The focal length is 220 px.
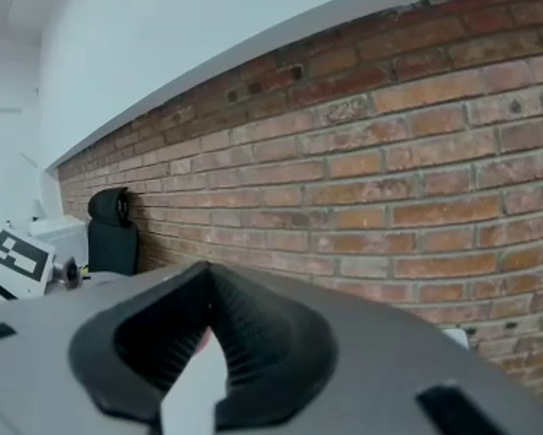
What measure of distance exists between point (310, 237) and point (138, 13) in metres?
0.835

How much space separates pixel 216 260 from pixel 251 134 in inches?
16.19

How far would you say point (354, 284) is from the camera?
0.528 metres

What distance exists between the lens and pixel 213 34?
1.124 feet

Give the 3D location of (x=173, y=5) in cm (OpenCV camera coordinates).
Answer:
(-23.1, -53.4, 34.9)

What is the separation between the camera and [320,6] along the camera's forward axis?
261 mm

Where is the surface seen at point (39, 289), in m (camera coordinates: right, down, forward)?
(-0.173, 0.071, 0.116)

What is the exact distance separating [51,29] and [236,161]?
218.3 cm

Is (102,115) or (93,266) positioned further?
(93,266)

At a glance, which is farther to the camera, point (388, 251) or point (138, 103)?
point (138, 103)

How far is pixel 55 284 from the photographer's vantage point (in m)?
0.145

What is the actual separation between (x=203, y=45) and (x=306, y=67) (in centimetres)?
24.0

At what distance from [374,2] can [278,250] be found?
57.8cm

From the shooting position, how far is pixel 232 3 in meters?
0.303

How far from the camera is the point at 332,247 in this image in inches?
20.78

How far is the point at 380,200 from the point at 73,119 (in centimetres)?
136.1

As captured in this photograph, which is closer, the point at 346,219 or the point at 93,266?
the point at 346,219

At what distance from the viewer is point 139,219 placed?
2.837ft

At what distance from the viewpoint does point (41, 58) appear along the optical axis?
3.289ft

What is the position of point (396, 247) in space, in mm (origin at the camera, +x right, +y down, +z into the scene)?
(264, 71, 466)

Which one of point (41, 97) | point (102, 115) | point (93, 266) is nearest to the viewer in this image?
point (102, 115)

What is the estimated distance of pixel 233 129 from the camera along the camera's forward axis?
55.0 cm

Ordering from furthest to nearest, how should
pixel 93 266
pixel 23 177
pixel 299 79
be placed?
pixel 23 177
pixel 93 266
pixel 299 79
